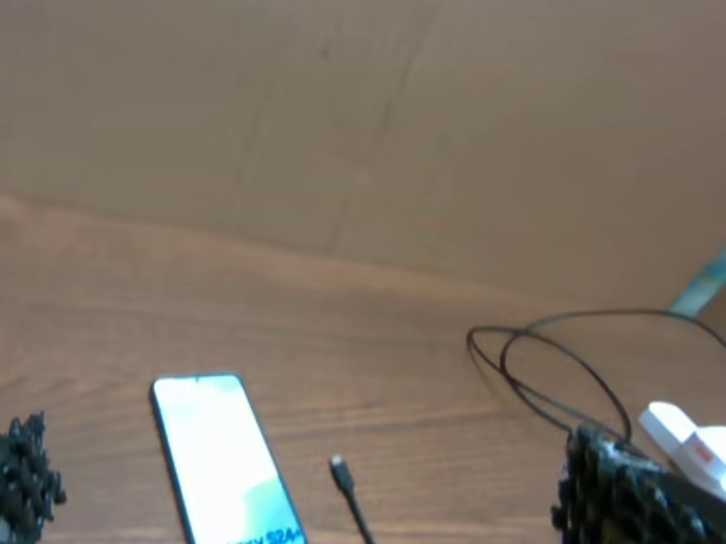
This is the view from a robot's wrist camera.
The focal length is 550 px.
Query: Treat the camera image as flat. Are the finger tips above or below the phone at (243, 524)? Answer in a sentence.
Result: In the camera image, the finger tips are above the phone at (243, 524).
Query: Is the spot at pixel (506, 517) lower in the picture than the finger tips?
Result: Yes.
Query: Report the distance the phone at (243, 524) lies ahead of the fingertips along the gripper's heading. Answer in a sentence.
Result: The remaining forward travel before the fingers are even with the phone at (243, 524) is 175 millimetres.
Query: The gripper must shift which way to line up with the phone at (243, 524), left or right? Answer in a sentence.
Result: In the photo, the phone at (243, 524) is found to the left of the gripper.
